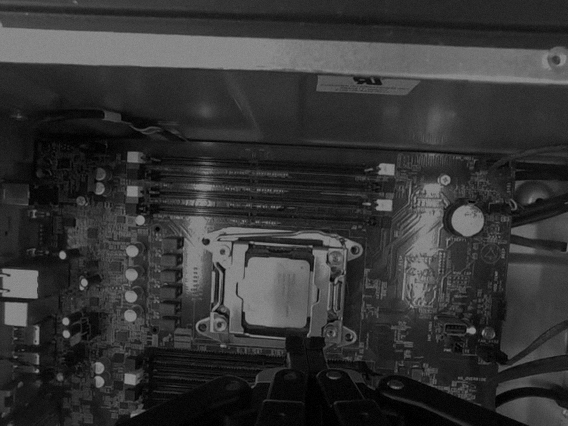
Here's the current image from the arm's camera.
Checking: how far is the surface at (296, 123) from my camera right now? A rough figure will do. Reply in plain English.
The depth is 0.17 m.

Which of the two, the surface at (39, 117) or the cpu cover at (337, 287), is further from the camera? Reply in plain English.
The cpu cover at (337, 287), it's more distant.

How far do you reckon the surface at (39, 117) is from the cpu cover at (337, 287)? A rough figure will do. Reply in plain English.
Around 0.18 m.

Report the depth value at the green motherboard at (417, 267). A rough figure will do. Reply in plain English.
Roughly 0.22 m from the viewpoint.

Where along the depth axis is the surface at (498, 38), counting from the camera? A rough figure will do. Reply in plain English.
About 0.07 m.

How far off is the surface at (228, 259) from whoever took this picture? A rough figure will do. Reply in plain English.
Approximately 0.22 m.

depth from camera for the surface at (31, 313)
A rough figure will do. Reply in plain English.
Looks like 0.21 m.

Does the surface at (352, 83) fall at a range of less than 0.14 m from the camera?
yes

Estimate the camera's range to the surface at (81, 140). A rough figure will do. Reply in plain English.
Approximately 0.22 m.

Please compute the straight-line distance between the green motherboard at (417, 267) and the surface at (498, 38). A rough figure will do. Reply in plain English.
~0.17 m

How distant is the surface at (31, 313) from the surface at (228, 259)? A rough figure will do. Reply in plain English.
approx 0.12 m

